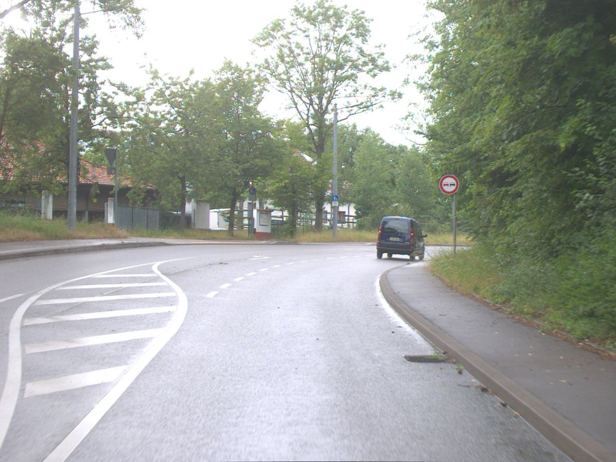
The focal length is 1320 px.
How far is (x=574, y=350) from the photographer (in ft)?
45.7

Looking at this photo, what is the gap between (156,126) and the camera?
51.8m

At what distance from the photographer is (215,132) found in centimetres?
6440

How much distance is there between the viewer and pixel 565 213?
67.2ft

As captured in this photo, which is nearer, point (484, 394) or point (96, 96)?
point (484, 394)

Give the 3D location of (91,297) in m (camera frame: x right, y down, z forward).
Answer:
(-3.51, 1.06, 21.39)

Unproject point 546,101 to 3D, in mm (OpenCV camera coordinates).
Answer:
(3558, -1915, 19625)

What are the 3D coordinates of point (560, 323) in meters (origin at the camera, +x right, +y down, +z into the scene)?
(3.07, 1.12, 16.02)

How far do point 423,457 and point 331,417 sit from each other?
162 cm

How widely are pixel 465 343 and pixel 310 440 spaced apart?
6.10 metres

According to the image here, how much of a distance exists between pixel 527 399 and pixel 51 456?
12.8 ft

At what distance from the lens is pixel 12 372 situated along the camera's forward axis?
1160cm

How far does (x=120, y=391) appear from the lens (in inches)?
433

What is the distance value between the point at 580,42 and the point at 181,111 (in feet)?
158

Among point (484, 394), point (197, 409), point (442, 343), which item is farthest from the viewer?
point (442, 343)

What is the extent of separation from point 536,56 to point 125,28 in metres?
28.5

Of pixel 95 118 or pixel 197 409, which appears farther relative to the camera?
pixel 95 118

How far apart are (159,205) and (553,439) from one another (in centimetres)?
6416

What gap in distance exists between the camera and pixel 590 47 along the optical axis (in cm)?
1619

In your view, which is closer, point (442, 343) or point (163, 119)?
point (442, 343)

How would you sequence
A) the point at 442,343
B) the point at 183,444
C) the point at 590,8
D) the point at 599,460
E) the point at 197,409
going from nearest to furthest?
the point at 599,460
the point at 183,444
the point at 197,409
the point at 442,343
the point at 590,8

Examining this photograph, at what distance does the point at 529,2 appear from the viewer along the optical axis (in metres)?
18.1

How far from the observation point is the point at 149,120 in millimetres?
61499
